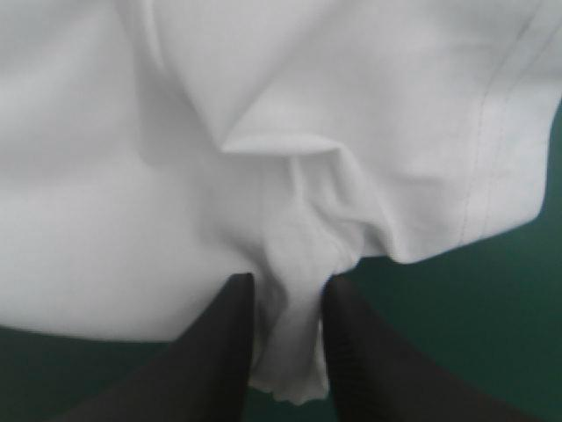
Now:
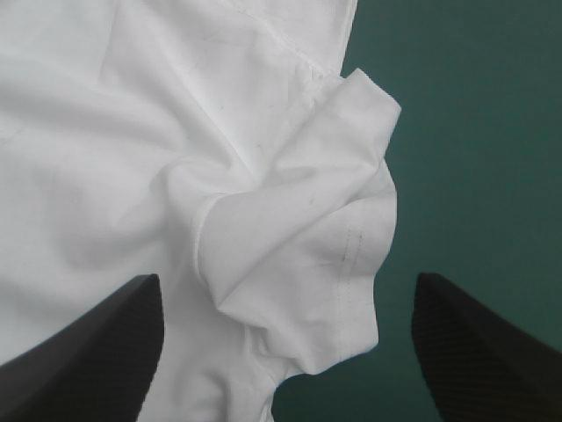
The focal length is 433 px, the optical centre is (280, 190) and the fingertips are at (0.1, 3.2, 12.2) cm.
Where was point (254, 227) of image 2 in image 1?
out of view
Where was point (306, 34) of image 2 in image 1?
out of view
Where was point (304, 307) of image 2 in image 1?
[404, 148]
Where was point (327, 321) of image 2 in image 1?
[447, 177]
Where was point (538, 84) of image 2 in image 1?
out of view
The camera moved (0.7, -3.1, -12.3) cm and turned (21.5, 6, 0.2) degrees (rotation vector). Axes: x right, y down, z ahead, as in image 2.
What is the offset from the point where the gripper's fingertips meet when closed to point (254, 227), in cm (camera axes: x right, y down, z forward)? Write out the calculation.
In image 1: out of view, so can't triangulate
Depth ≈ 20.9 cm
Right of the camera = (x - centre x) × depth / focal length = (254 - 280) × 20.9 / 433 = -1.3 cm
Down from the camera = (y - centre y) × depth / focal length = (227 - 190) × 20.9 / 433 = 1.8 cm
Offset = (right, down, depth) - fingertips = (-1.3, 1.8, 20.9) - (0.1, 3.2, 12.2) = (-1.4, -1.4, 8.7) cm
Would closing now pinch that exact spot? no
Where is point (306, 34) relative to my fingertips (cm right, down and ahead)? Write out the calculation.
In image 1: out of view, so can't triangulate
Depth ≈ 27.1 cm
Right of the camera = (x - centre x) × depth / focal length = (306 - 280) × 27.1 / 433 = 1.6 cm
Down from the camera = (y - centre y) × depth / focal length = (34 - 190) × 27.1 / 433 = -9.8 cm
Offset = (right, down, depth) - fingertips = (1.6, -9.8, 27.1) - (0.1, 3.2, 12.2) = (1.5, -13.0, 14.9) cm
Would closing now pinch that exact spot? no
